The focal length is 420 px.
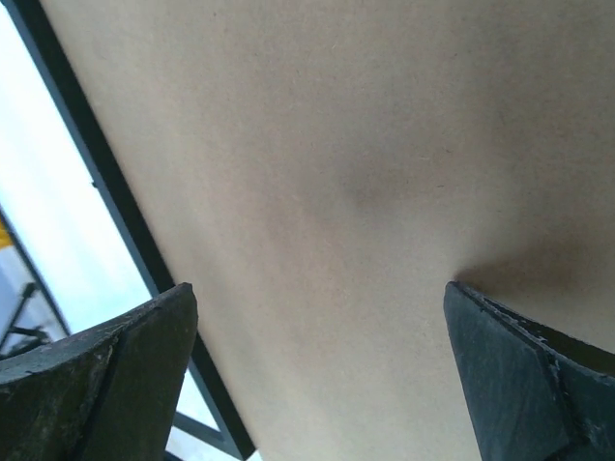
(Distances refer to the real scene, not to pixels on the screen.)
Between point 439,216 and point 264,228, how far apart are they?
93mm

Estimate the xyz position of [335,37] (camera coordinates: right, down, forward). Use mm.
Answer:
(9, -64, 137)

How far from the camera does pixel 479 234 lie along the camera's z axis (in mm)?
132

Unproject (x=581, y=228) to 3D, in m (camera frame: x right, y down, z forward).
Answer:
(0.076, -0.001, 0.111)

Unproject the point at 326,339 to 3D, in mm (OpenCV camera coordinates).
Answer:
(10, 55, 211)

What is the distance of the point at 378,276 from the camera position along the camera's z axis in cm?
16.9

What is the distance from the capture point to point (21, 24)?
262 mm

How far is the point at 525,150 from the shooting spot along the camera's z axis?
0.368 feet

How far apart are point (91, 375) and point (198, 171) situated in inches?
5.91

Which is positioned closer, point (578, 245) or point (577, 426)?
point (577, 426)

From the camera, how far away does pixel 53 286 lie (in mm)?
537

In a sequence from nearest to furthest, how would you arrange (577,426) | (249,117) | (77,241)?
(577,426) < (249,117) < (77,241)

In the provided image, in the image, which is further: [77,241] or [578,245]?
[77,241]

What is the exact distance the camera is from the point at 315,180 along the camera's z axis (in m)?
0.169

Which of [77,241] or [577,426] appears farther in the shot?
[77,241]

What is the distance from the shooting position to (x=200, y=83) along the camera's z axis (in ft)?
0.626

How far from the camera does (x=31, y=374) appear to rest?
0.238 feet

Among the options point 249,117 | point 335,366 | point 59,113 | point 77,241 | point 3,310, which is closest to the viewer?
point 249,117

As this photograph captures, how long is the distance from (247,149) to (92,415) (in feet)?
0.421

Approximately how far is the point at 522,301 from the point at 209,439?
32.8 cm

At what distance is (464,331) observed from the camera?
0.420ft

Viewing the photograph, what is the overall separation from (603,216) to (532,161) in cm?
2.4
